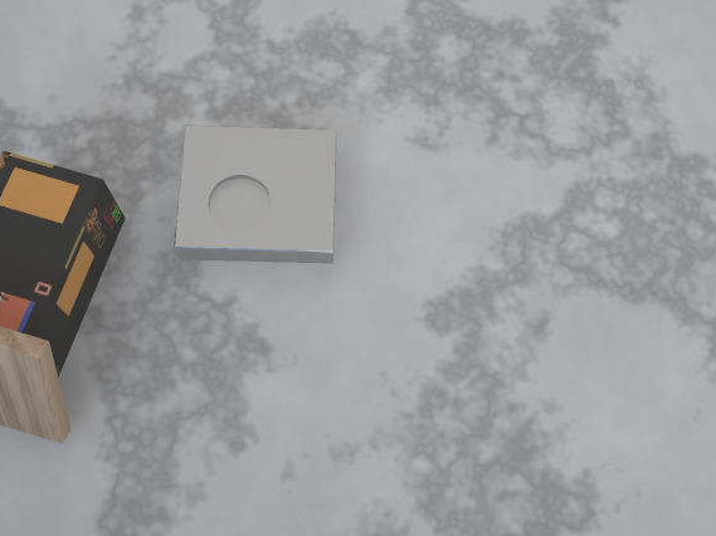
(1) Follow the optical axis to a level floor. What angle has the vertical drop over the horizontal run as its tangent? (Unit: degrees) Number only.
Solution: 70
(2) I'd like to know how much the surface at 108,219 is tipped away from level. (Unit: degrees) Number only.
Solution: 90
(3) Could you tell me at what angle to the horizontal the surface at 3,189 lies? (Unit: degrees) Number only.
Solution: 0
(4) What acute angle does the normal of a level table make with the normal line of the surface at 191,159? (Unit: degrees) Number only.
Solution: 0
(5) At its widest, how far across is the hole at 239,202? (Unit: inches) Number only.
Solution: 1.2
